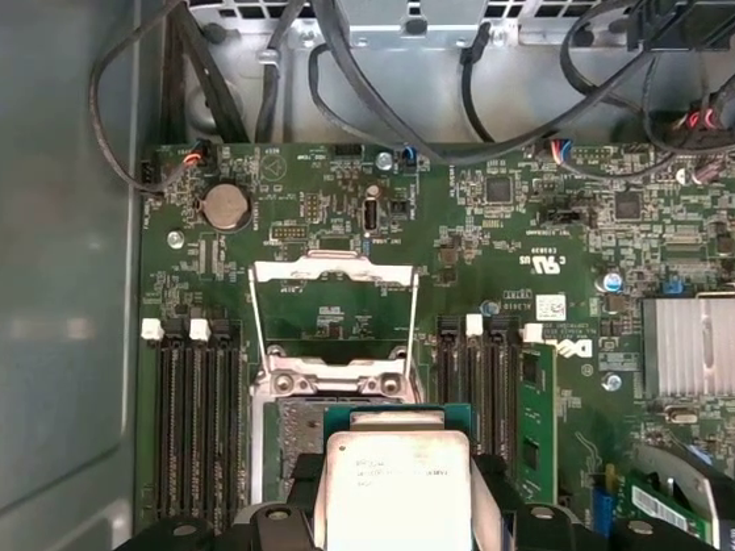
Tell me the distance from the viewpoint to the cpu cover near x=334, y=268.
Options: 163.1 cm | 44.1 cm | 22.9 cm | 84.8 cm
=> 22.9 cm
Is the spot at x=204, y=255 nearer to the point the photo was taken from than the spot at x=651, y=449?
Options: Yes | No
=> No
What distance separates the finned heat sink near x=702, y=343 from the camera?
Options: 13.5 cm | 21.8 cm
=> 21.8 cm
Looking at this photo, what's the depth of the spot at x=99, y=253?
Options: 31.9 cm | 49.1 cm | 20.7 cm | 75.6 cm
=> 20.7 cm
Could you work out the distance between the finned heat sink near x=702, y=343 and the spot at x=207, y=279?
Options: 21.6 cm | 34.0 cm
=> 21.6 cm
how far away is the spot at x=157, y=32 from the camera in this shot
Options: 17.1 cm | 11.8 cm | 24.8 cm
=> 24.8 cm
What distance is the spot at x=226, y=360 from the camera at?
Options: 41.5 cm | 23.0 cm
=> 23.0 cm
I'm checking: the spot at x=120, y=516 further than 40 cm from the camera?
Options: No | Yes
=> No
